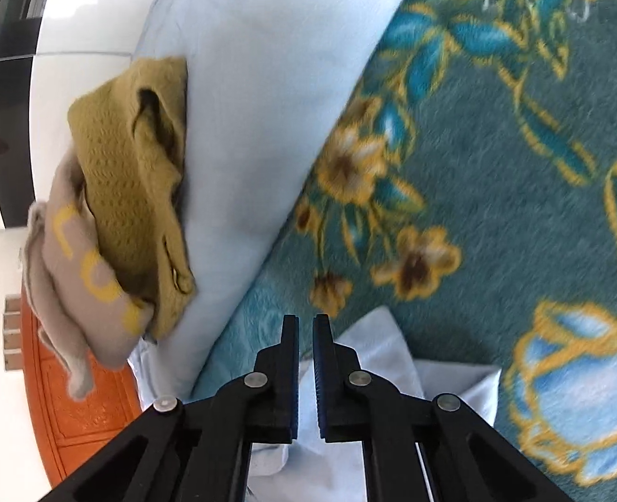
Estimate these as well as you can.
**Tell me the distance from the viewpoint to the surface at column 541, row 158.**
~75mm

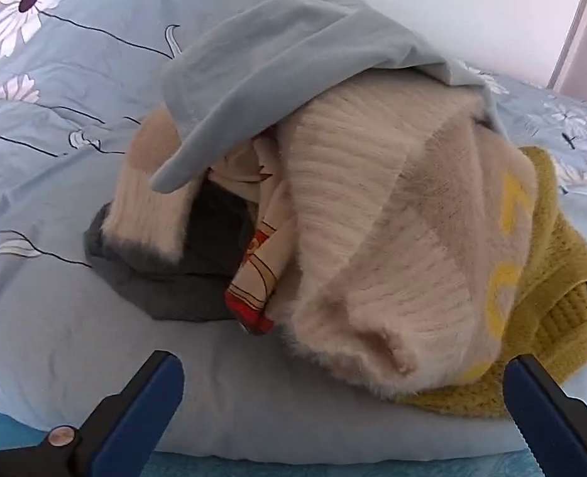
**Tell me the distance from the viewpoint to the surface at column 258, row 415.**
~228mm

